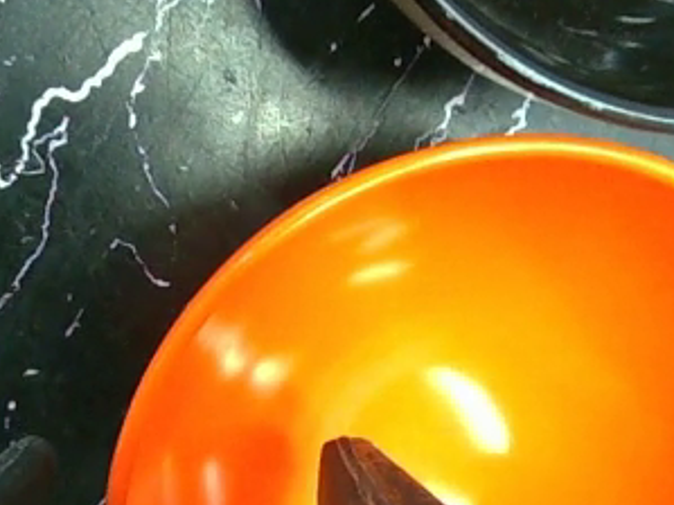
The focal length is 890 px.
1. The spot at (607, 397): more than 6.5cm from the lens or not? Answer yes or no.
yes
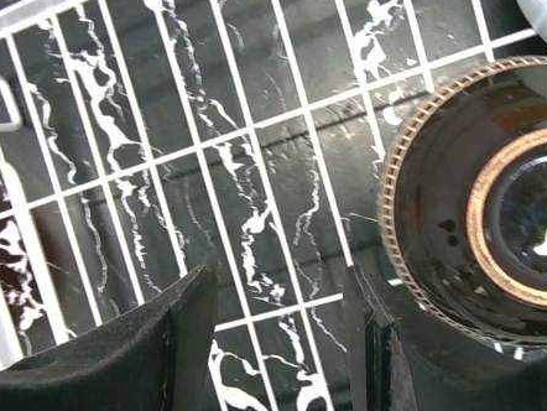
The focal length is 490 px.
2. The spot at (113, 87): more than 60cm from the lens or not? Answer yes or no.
no
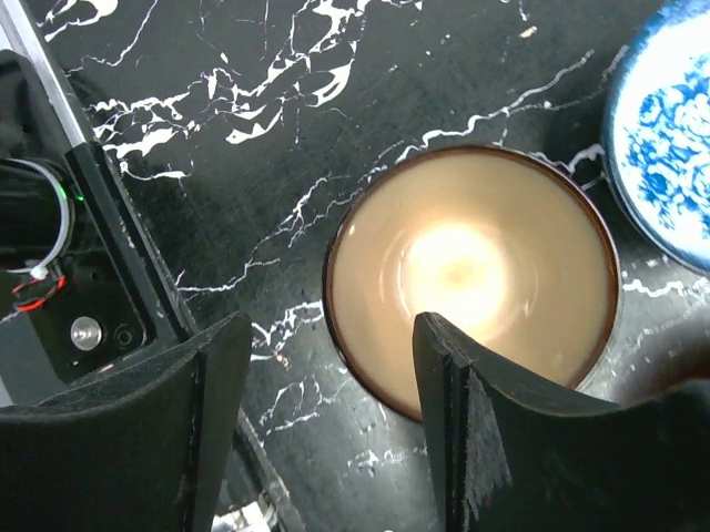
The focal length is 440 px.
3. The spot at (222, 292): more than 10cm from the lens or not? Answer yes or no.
yes
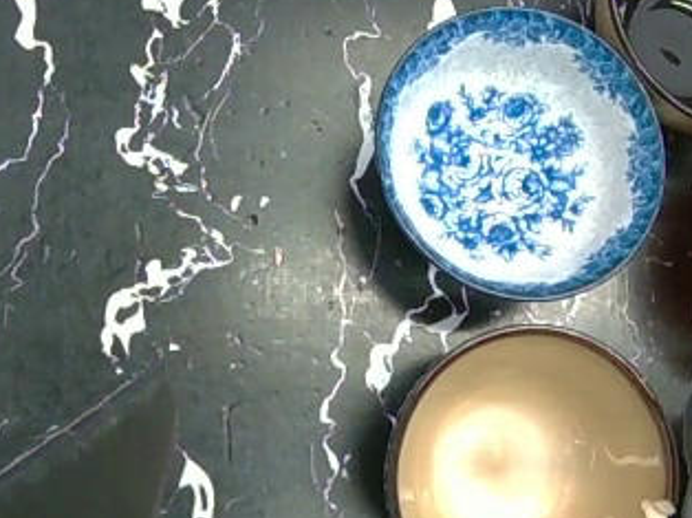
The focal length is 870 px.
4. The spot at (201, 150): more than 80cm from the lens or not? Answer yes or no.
no
